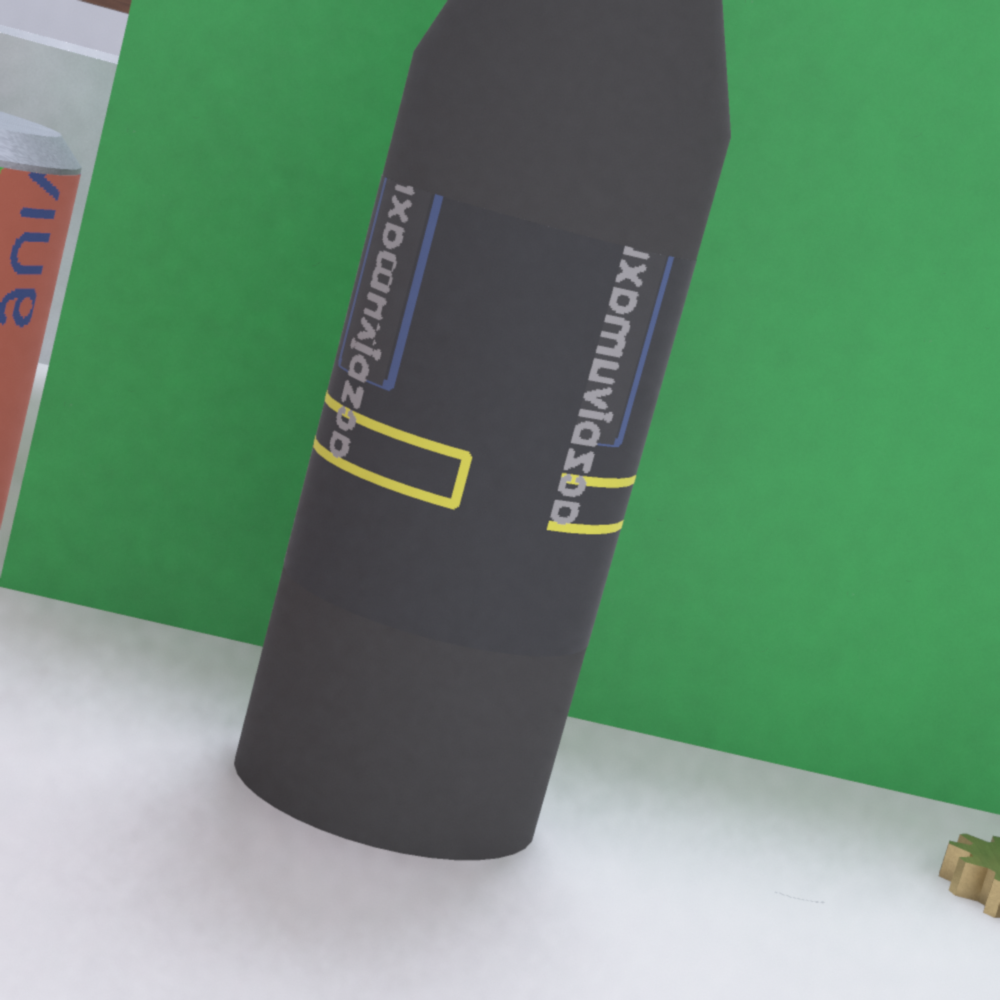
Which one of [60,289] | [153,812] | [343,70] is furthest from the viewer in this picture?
[60,289]

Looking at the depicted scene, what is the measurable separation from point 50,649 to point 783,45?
20.9 centimetres

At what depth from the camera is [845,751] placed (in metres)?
0.494

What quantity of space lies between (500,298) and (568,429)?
0.026m

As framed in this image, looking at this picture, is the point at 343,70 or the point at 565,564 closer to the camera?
the point at 565,564

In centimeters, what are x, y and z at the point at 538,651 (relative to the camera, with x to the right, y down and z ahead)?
(0.7, 2.7, 36.7)

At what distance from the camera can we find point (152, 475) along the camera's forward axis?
0.463 meters

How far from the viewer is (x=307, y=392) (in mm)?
463

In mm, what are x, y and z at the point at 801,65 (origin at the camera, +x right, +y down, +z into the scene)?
(68, -98, 459)

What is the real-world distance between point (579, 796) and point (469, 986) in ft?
0.365

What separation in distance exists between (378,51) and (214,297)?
0.215 feet

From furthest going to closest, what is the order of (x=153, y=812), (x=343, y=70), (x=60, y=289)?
(x=60, y=289) > (x=343, y=70) > (x=153, y=812)

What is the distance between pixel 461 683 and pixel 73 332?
0.478 feet

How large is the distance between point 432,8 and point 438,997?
22.9cm

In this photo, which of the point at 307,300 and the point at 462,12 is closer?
the point at 462,12

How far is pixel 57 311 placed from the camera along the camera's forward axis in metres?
0.764

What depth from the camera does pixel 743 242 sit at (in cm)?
46.6

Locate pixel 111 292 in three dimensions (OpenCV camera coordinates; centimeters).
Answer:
(-8.6, -4.6, 45.4)

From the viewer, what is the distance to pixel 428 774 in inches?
14.37

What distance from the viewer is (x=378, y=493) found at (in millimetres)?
360

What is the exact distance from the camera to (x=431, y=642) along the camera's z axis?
0.360 meters

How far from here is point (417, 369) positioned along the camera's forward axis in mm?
355
